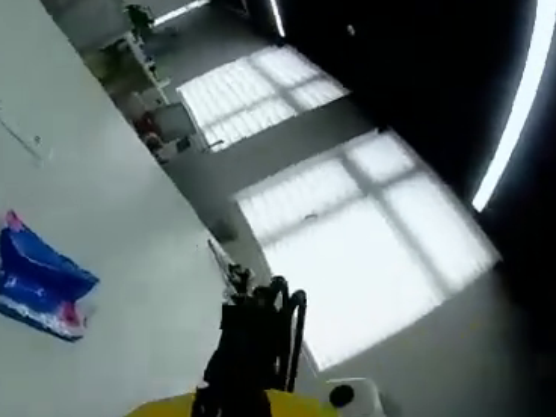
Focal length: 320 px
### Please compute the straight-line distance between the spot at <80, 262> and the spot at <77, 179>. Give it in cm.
17.2 cm.

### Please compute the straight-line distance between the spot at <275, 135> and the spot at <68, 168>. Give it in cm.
300.1 cm.

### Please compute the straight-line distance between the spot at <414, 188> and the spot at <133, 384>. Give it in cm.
284.8 cm.

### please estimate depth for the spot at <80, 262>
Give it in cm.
35.0 cm.

